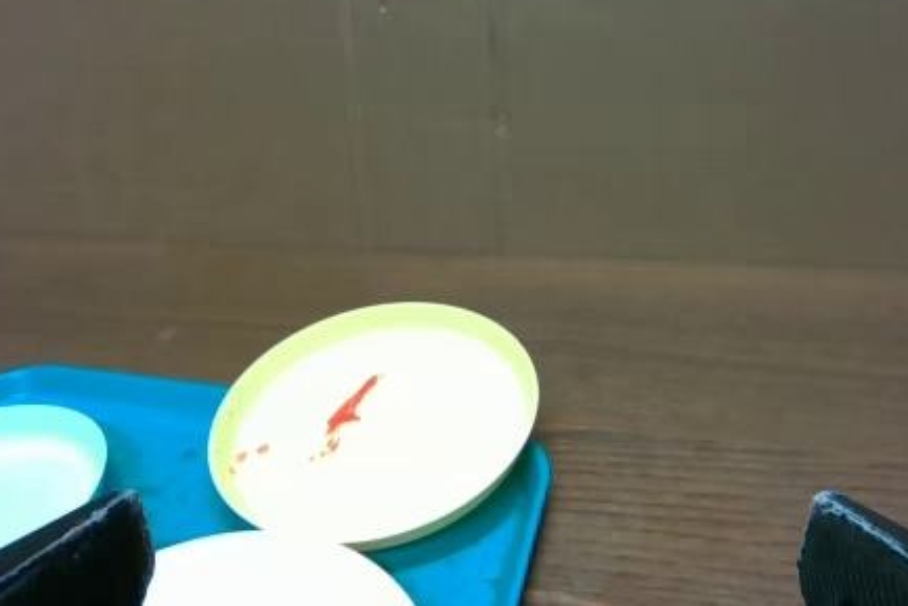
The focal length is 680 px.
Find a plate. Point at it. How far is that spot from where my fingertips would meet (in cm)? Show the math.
Where the fingertips would meet: at (470, 528), depth: about 9.5 cm
Plate: at (374, 424), depth: about 40.1 cm
Ahead = object depth - fingertip depth = 40.1 - 9.5 = 30.6 cm
Right of the fingertips: about -5.7 cm
Down from the fingertips: about 5.1 cm
Total distance = sqrt(ahead^2 + right^2 + down^2) = sqrt(30.6^2 + (-5.7)^2 + 5.1^2) = 31.5 cm
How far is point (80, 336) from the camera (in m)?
0.566
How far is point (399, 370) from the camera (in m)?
0.437
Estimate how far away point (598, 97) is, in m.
0.582
